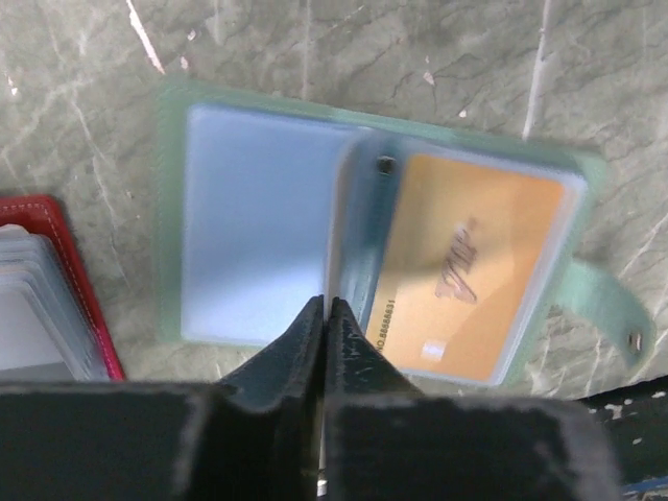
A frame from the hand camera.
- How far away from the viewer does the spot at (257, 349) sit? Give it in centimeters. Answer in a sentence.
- Looking through the camera, the spot at (257, 349) is about 19.8 centimeters away.
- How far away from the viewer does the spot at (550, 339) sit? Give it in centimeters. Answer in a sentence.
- Looking through the camera, the spot at (550, 339) is about 19.6 centimeters away.
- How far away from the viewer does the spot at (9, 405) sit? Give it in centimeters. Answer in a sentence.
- Looking through the camera, the spot at (9, 405) is about 3.4 centimeters away.
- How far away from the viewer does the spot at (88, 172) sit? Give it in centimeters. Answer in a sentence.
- Looking through the camera, the spot at (88, 172) is about 16.6 centimeters away.
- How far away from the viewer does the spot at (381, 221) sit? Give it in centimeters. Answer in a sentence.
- Looking through the camera, the spot at (381, 221) is about 16.3 centimeters away.
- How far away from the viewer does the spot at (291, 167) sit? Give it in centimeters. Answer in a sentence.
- Looking through the camera, the spot at (291, 167) is about 16.2 centimeters away.
